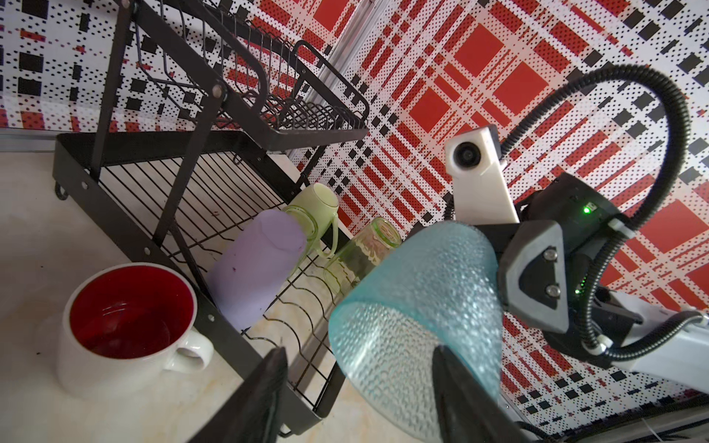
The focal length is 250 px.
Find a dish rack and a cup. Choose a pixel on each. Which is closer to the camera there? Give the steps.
Dish rack: at (146, 191), depth ≈ 35.6 cm
Cup: at (316, 199), depth ≈ 41.5 cm
Compare the depths: 35.6 < 41.5
Closer to the camera: dish rack
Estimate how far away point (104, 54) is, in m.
0.349
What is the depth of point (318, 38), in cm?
56.8
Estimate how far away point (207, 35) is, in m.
0.422
